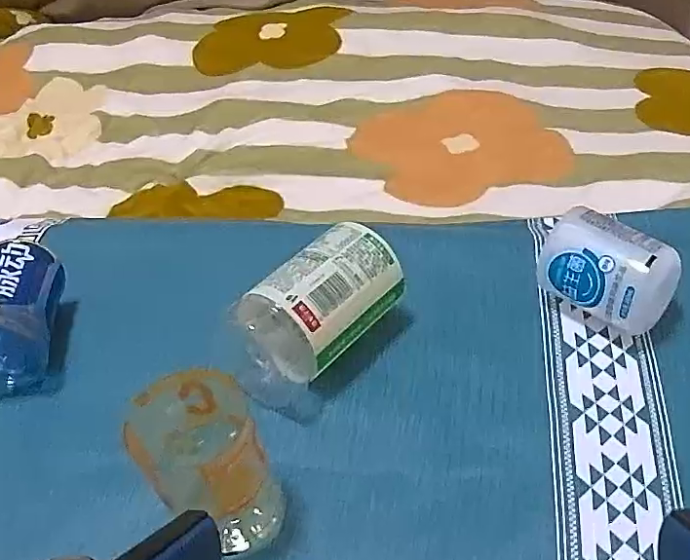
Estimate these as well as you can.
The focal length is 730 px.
Input: Could you figure out which of point (466, 191) and point (606, 398) is farther away?
Output: Point (466, 191).
Input: Are the camera and point (403, 63) separated by more than 60 cm?
Output: Yes.
Input: Compare the depth of point (262, 487) and point (93, 213). Which is farther?
Output: Point (93, 213).
Input: How far into the scene is point (596, 133), counting from the camera?
Output: 91.2 cm.
Input: Say the depth of point (159, 308).
Output: 47.8 cm.
Input: How far apart, point to point, are point (606, 398) and point (262, 487)?
Output: 19.9 cm.
